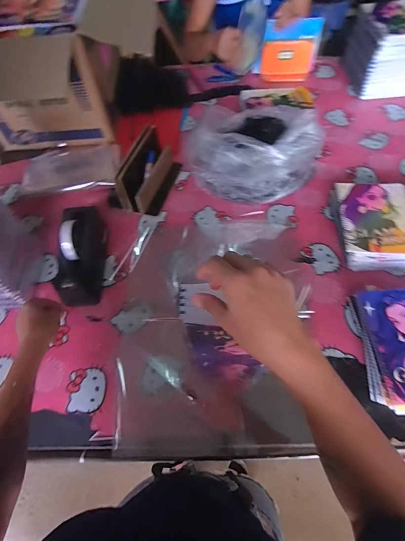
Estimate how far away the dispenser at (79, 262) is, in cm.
65.6
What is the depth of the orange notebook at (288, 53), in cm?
101.0
